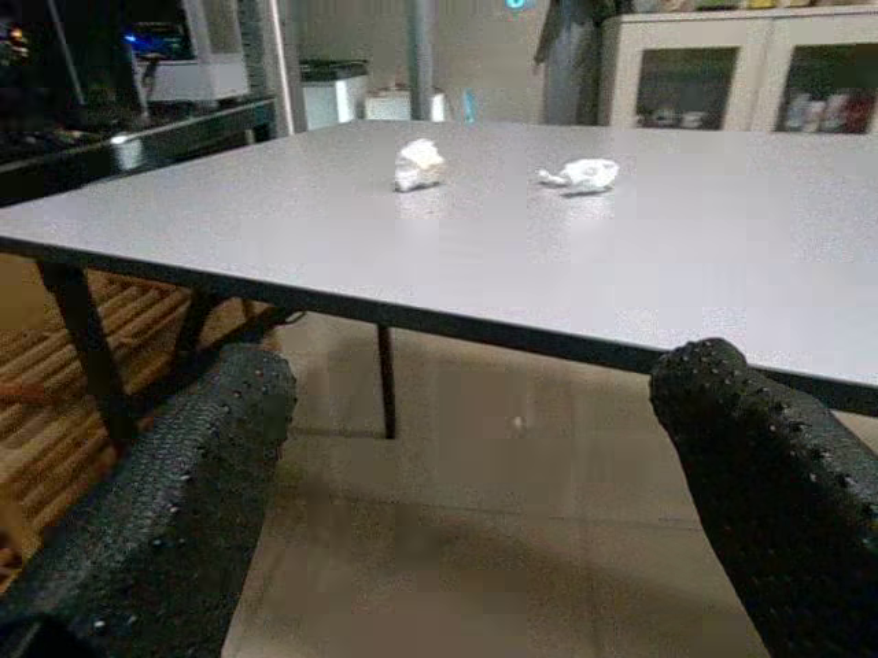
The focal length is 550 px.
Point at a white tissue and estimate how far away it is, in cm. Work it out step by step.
Location: (419, 161)
Edges: (395, 165), (445, 165)
Apparent span = 445 - 395 = 50 px
True span ≈ 4.9 cm
Distance = focal length · true span / apparent span = 550 · 4.9 / 50 = 53.9 cm
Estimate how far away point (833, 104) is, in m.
1.403
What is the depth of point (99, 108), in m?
1.026
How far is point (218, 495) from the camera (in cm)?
7.0
